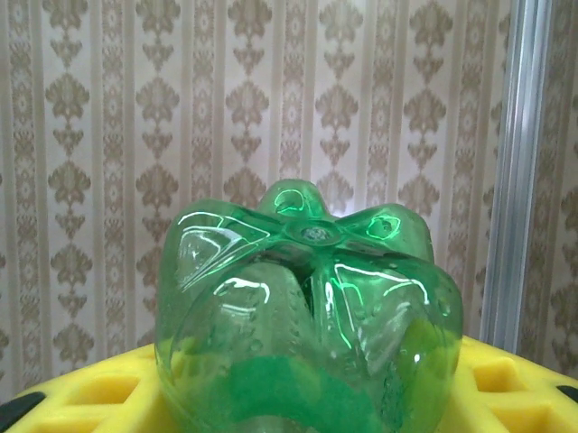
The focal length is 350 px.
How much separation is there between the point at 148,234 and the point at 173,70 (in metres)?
0.262

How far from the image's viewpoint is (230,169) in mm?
565

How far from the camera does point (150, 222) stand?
1.872 feet

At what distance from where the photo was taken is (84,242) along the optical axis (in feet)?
1.875

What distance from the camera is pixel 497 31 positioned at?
21.65 inches

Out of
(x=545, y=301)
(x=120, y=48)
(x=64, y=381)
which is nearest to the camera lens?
(x=64, y=381)

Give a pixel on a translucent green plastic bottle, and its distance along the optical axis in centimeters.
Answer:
(307, 325), 5.2 centimeters

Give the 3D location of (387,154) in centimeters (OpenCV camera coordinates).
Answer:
(15.5, -9.9, 56.7)

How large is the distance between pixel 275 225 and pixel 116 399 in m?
0.047

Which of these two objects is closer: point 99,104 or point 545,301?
point 545,301

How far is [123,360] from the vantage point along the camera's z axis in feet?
0.245

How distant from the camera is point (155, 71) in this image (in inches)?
21.54

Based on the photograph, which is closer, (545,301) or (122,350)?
(545,301)

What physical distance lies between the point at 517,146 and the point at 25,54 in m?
0.776

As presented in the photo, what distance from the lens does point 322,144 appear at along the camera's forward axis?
0.564 m

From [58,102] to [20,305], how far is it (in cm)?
34.0

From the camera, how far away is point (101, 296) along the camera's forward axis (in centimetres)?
58.1

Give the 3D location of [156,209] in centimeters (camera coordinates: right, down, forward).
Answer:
(-21.8, -1.1, 56.9)
